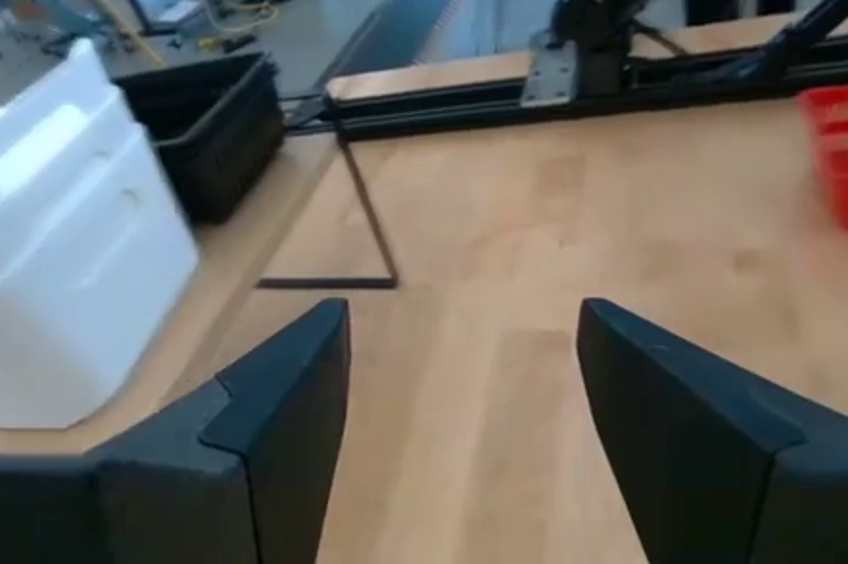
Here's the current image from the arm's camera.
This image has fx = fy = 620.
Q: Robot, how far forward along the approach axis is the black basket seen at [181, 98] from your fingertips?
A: 33.5 cm
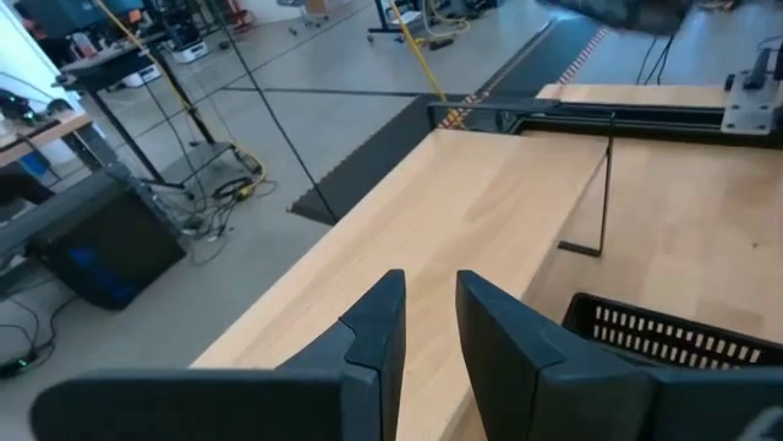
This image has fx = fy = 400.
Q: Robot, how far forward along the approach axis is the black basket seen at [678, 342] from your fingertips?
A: 18.4 cm
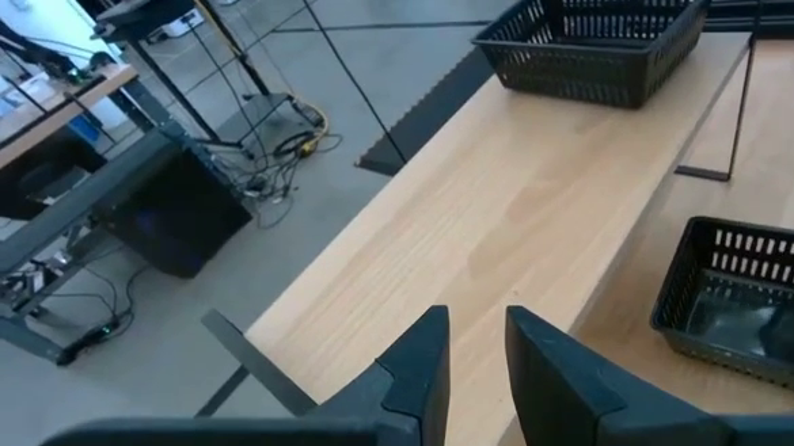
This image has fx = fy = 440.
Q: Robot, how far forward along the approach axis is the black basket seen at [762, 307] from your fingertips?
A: 21.2 cm
